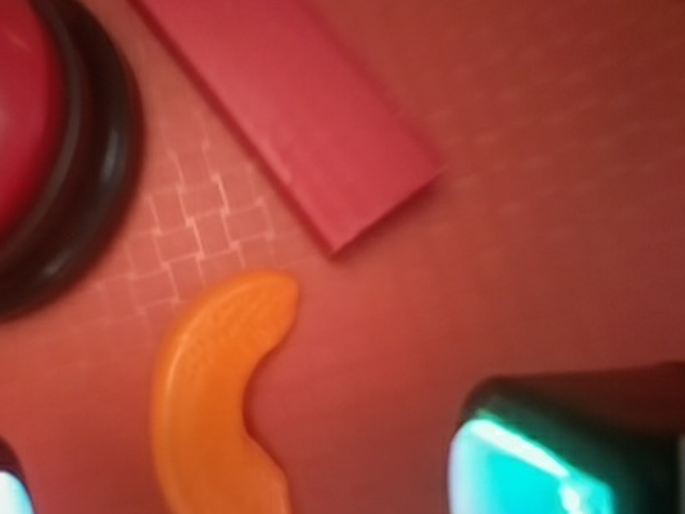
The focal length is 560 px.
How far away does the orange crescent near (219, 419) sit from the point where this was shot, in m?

0.113

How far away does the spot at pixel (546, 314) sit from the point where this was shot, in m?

0.128

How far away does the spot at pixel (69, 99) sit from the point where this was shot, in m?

0.103

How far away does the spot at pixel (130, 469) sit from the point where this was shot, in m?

0.118

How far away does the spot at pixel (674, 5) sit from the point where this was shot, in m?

0.139

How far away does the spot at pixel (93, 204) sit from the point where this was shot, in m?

0.114

